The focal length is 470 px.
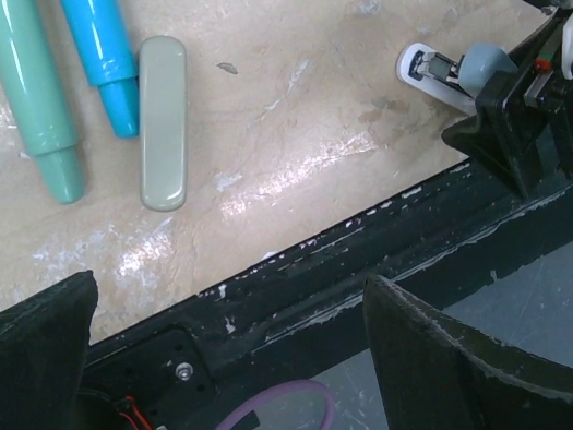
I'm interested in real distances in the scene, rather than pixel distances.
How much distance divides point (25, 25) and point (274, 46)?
6.17 inches

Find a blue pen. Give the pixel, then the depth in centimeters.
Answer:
[90, 25], 26.1 centimeters

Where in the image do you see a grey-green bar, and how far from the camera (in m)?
[163,118], 0.271 m

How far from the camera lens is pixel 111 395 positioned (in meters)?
0.34

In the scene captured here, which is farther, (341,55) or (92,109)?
(341,55)

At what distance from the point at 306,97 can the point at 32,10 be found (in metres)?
0.18

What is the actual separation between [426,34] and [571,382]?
1.089ft

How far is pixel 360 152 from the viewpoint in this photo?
1.189ft

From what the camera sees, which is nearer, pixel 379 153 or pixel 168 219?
pixel 168 219

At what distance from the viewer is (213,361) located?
366 mm

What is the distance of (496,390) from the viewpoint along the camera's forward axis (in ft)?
0.23

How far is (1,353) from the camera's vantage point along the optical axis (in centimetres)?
8.7

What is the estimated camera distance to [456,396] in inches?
3.33

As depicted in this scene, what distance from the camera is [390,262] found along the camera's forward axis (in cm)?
38.9

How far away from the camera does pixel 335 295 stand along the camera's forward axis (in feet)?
1.26

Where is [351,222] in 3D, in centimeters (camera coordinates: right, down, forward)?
(5.0, 0.5, 37.2)

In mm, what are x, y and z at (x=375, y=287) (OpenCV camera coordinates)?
(25, 21, 136)

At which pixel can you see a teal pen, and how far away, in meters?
(19, 70), 0.256 meters

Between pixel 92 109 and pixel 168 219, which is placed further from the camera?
pixel 168 219

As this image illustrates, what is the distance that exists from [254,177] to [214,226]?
47 millimetres
